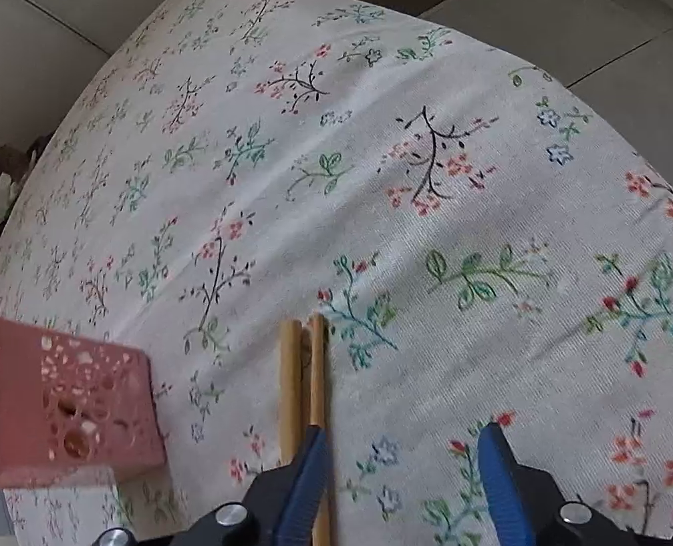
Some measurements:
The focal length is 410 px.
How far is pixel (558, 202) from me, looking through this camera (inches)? It's roughly 5.1 in from the lens.
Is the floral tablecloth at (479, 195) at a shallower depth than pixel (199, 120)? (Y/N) Y.
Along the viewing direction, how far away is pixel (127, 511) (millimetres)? It's 196 mm away.
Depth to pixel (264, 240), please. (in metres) Pixel (264, 240) sits about 0.189 m away.
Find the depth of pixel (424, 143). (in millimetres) It's about 162 mm away.
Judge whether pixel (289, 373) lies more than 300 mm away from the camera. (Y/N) N.
